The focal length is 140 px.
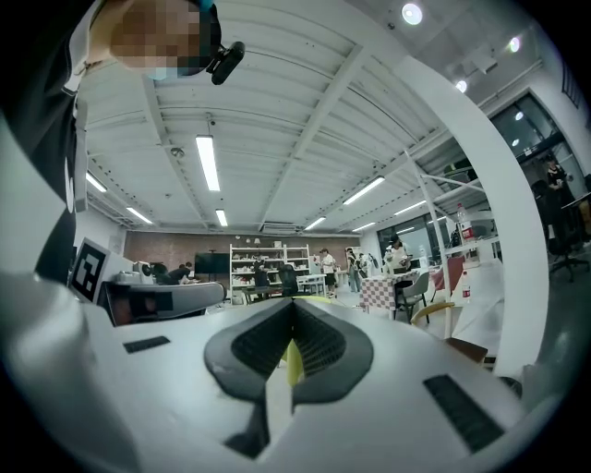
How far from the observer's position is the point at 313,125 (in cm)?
151.2

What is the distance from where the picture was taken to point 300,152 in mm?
1975

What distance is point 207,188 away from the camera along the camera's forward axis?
2.867m

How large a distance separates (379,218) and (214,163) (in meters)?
5.283

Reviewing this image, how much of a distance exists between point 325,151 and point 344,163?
22.54 inches

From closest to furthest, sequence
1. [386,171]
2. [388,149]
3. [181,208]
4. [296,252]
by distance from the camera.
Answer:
[388,149] → [386,171] → [181,208] → [296,252]

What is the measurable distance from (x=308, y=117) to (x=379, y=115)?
3.433ft

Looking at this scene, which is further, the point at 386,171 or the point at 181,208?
the point at 181,208

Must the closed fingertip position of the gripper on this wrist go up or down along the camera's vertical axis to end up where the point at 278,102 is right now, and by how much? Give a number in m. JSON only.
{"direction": "up", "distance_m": 1.628}

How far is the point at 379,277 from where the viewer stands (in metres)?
1.978

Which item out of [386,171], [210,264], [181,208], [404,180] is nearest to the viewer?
[386,171]

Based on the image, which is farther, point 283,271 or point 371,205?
point 371,205

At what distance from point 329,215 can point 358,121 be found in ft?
11.505

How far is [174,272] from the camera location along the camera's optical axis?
3015mm

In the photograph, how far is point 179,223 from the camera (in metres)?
4.319

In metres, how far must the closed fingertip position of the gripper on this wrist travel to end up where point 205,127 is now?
2.383

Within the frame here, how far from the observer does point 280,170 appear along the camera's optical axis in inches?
104.10

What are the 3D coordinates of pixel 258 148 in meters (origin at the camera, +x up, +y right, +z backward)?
(1.334, -0.609, -2.047)

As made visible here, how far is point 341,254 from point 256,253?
344.4cm

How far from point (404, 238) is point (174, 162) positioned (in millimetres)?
7339

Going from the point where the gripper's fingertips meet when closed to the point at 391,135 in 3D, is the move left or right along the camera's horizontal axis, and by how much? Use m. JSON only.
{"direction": "right", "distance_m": 1.620}

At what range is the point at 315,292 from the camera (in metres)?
4.917

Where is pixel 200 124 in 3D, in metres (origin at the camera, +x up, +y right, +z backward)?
(1.448, -1.299, -1.405)

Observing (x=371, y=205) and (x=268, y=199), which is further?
(x=371, y=205)

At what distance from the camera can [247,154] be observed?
2.148m

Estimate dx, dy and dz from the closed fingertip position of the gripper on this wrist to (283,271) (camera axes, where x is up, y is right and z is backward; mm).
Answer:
(-1030, -307, -3370)

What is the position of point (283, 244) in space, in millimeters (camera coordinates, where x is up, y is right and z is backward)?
(-582, -435, -5306)
